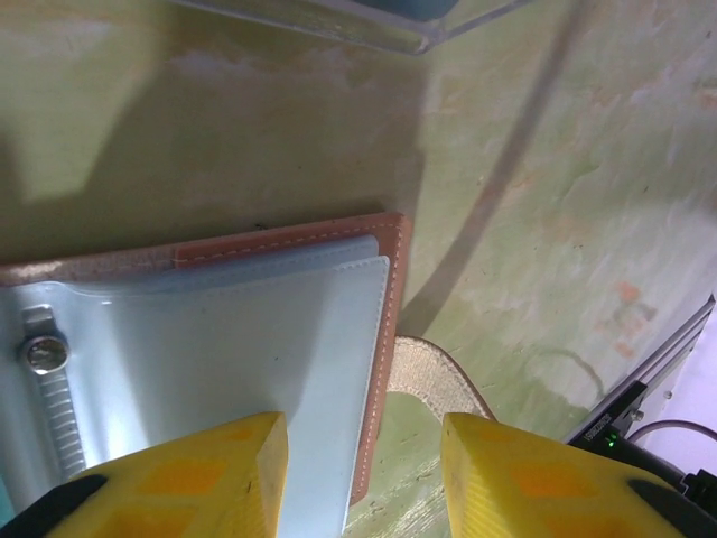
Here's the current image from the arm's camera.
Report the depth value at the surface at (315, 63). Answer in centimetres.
8.4 cm
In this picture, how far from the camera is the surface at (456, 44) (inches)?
4.1 in
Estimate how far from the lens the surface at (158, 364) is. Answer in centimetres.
7.7 cm
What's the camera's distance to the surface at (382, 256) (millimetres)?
103 mm
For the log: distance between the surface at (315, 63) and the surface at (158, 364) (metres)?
0.063 m
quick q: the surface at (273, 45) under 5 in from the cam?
Yes
